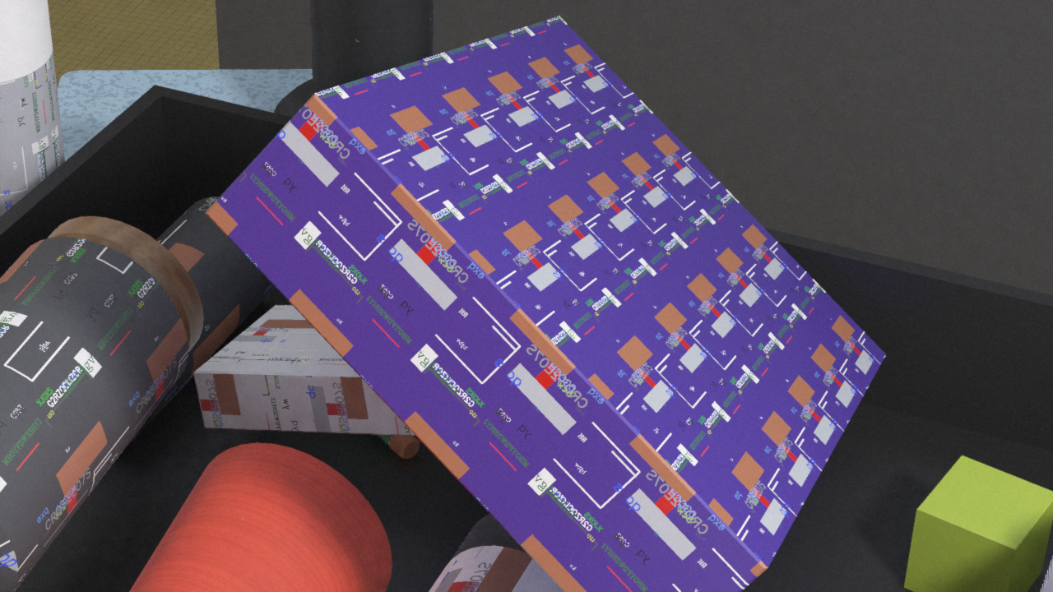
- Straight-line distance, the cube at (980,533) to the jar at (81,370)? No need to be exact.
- 341 mm
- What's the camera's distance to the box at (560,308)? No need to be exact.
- 690 mm
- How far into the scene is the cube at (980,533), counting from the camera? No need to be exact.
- 829 mm
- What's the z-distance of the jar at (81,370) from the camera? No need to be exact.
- 794 mm
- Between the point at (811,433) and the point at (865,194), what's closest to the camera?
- The point at (811,433)
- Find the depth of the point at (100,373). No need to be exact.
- 800 mm
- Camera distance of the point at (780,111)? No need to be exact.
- 1404 mm
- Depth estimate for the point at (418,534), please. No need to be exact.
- 882 mm
